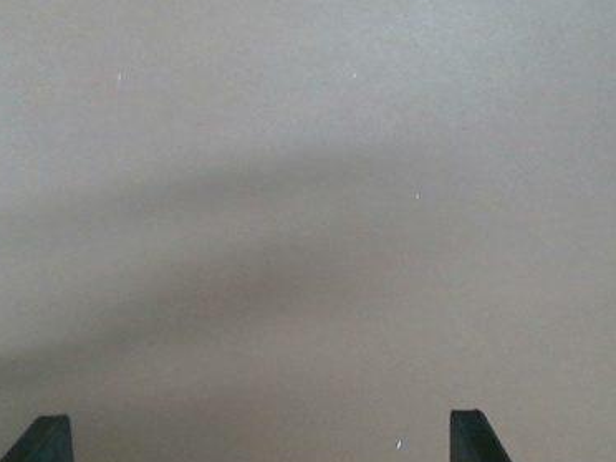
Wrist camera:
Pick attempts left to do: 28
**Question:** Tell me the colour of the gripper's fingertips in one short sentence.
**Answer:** The gripper's fingertips are dark, close to black.

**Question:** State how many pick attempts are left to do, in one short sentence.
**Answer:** There are 28 pick attempts left to do.

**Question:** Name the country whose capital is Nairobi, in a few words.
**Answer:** Kenya

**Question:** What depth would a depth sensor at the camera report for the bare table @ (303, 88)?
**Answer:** 0.515 m

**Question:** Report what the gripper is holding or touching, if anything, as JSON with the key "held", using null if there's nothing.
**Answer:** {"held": null}

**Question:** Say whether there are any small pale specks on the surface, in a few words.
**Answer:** Yes, there are.

